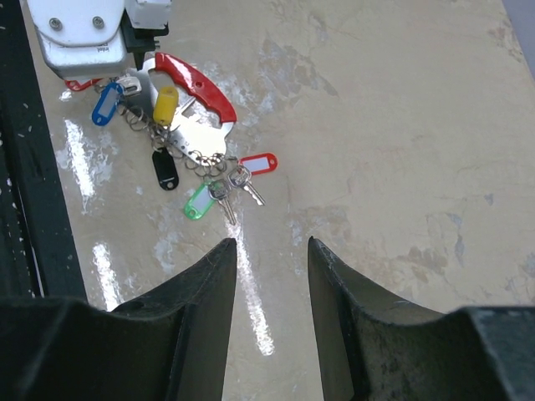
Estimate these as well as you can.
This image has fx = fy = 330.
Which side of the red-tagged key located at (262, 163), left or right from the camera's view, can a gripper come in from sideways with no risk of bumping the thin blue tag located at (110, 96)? right
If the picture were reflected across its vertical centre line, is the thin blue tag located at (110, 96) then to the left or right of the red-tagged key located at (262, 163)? right
